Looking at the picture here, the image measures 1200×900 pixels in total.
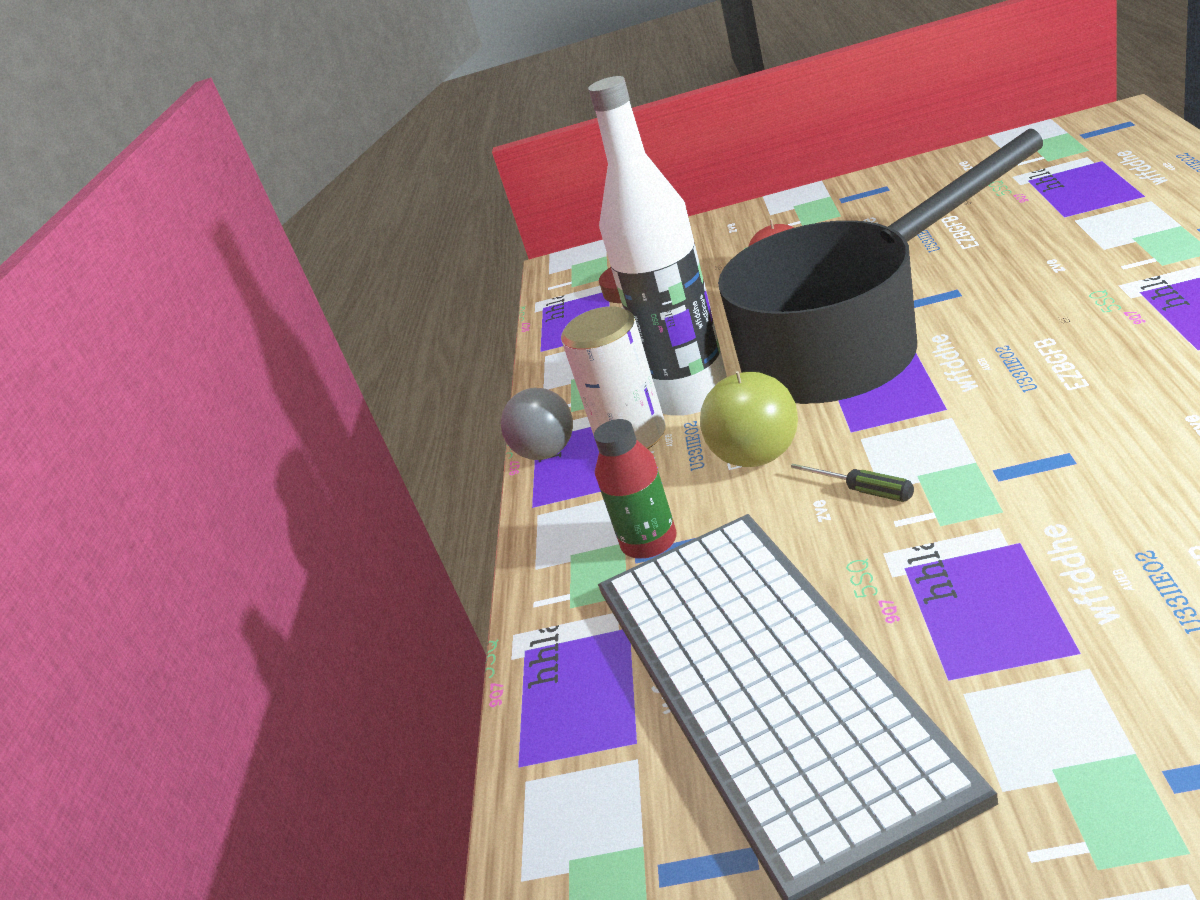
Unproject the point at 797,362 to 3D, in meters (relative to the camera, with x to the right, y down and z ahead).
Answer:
(0.171, -0.076, 0.919)

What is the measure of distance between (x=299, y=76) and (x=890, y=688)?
4.155 meters

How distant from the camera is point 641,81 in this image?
431.8 cm

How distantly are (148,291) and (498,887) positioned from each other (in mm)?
662

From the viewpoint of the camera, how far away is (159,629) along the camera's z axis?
88.7cm

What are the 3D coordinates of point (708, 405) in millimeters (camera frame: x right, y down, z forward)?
(89, -36, 868)

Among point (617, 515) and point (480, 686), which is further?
point (480, 686)

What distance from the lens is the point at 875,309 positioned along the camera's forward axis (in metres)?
0.893

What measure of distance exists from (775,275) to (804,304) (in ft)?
0.155

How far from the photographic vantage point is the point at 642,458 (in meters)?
0.796

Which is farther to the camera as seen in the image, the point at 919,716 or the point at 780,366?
the point at 780,366

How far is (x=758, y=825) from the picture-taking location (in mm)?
598

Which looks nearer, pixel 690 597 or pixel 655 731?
pixel 655 731

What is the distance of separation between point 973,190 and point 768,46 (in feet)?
11.645

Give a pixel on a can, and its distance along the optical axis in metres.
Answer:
(613, 372), 0.901 metres

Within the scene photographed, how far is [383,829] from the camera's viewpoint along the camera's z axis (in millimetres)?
1228

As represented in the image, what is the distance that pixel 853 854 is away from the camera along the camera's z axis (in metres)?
0.568

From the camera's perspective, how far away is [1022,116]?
4.577ft

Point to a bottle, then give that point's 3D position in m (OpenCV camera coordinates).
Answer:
(655, 260), at (0.047, -0.160, 0.895)
